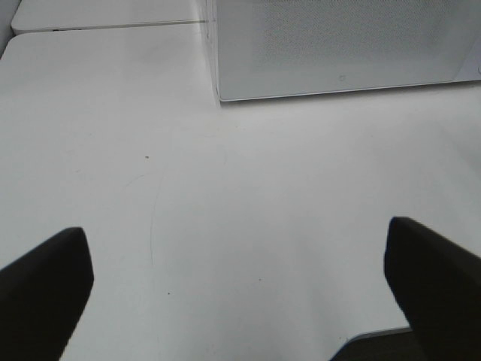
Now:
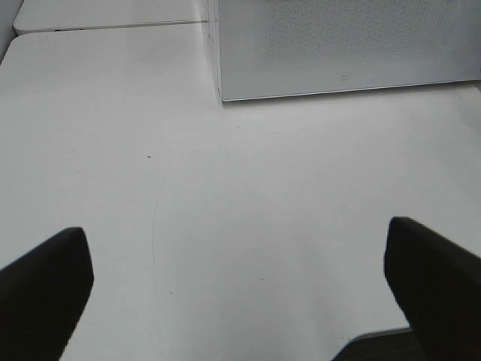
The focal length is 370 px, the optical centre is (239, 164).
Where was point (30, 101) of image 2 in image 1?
[28, 102]
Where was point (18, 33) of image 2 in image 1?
[15, 33]
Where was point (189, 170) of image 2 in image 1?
[188, 170]
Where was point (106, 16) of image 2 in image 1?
[104, 16]
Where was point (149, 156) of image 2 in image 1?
[147, 157]
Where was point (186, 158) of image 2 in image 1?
[185, 158]
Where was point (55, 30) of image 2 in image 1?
[53, 30]
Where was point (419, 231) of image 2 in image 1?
on the gripper
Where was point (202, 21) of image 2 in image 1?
[200, 21]
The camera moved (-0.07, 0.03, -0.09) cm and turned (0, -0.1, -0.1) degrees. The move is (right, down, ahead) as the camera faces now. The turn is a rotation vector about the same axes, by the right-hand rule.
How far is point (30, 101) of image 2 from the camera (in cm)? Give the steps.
Match in image 1: (28, 102)
Lens distortion: small
Corrected for the turn = (28, 102) rotated by (0, 0.1, 0.1) degrees = (29, 102)
Disparity in x = 29 - 30 = -1 px, too small to triangulate
Depth by eye ≈ 54.9 cm
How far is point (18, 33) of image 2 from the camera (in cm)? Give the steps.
Match in image 1: (15, 33)
Lens distortion: small
Corrected for the turn = (15, 33) rotated by (0, 0.1, 0.1) degrees = (16, 33)
Disparity in x = 16 - 18 = -2 px, too small to triangulate
Depth by eye ≈ 68.4 cm
